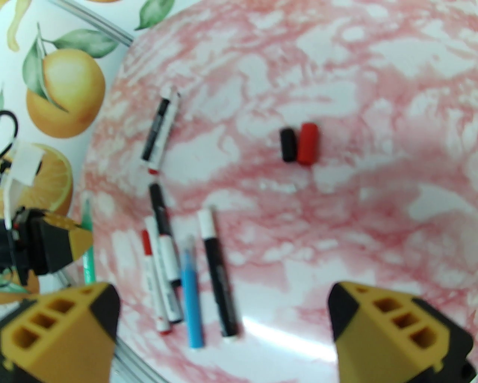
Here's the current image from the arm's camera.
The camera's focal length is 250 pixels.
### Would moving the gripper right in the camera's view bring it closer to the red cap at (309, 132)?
yes

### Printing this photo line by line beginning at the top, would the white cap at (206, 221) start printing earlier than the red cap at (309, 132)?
no

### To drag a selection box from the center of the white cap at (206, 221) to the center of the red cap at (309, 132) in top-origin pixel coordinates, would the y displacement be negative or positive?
negative

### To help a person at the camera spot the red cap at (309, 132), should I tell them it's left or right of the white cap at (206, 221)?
right

